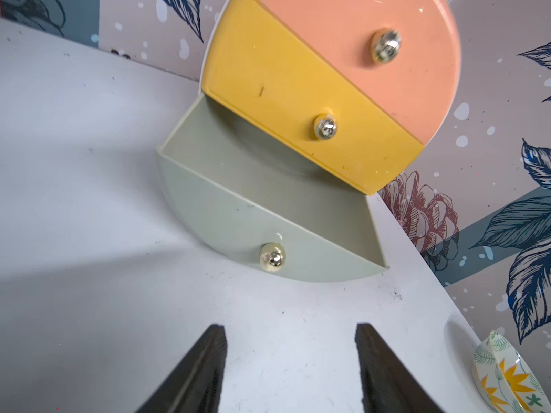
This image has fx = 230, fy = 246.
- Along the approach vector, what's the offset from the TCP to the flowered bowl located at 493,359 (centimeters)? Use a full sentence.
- In the gripper's forward direction, the gap from the tips to the flowered bowl located at 493,359 measures 13.8 centimeters.
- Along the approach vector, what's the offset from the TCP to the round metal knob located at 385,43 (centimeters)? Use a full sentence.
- In the gripper's forward direction, the gap from the tips to the round metal knob located at 385,43 measures 14.7 centimeters.
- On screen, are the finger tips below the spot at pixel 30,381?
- No.
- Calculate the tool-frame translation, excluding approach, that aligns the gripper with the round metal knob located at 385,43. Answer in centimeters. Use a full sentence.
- To line the gripper up with the round metal knob located at 385,43 in its own frame, it should move 7.1 centimeters to the right and 10.9 centimeters up.
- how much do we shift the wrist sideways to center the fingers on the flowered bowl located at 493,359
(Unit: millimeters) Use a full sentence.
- In the left-right direction, the flowered bowl located at 493,359 is displaced from the claw by 289 millimeters to the right.
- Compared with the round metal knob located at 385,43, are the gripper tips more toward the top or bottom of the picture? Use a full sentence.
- The gripper tips are nearer the bottom of the picture than the round metal knob located at 385,43.
